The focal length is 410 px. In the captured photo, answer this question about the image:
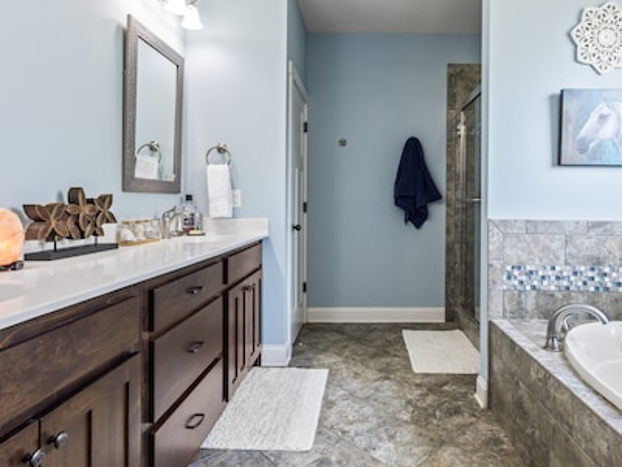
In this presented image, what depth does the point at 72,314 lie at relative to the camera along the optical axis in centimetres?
96

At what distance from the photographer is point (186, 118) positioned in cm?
271

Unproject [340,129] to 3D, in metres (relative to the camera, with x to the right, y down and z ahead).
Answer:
(0.29, -0.95, 3.65)

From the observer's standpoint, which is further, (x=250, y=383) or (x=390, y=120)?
(x=390, y=120)

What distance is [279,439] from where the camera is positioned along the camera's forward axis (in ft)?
6.22

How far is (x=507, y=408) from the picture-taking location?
5.94ft

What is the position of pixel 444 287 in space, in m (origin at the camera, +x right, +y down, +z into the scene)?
(1.22, 0.48, 3.61)

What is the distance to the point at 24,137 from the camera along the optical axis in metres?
1.51

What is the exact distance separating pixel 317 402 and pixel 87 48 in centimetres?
196

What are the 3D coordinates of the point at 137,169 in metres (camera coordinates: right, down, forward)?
(-0.86, -0.33, 2.19)

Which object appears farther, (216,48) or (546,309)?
(216,48)

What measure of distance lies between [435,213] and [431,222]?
89 mm

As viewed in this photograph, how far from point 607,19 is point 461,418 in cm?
213

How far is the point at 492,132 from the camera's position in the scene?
1.99 metres

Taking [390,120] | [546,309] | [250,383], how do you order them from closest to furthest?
[546,309]
[250,383]
[390,120]

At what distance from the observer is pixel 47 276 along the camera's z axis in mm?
1176

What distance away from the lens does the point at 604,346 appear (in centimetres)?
168

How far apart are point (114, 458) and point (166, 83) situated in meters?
1.96

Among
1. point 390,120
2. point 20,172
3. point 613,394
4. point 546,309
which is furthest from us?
point 390,120

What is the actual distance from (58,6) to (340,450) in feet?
6.83

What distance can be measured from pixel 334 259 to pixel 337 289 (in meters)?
0.27

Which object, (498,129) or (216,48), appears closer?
(498,129)

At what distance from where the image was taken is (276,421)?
2.05 meters
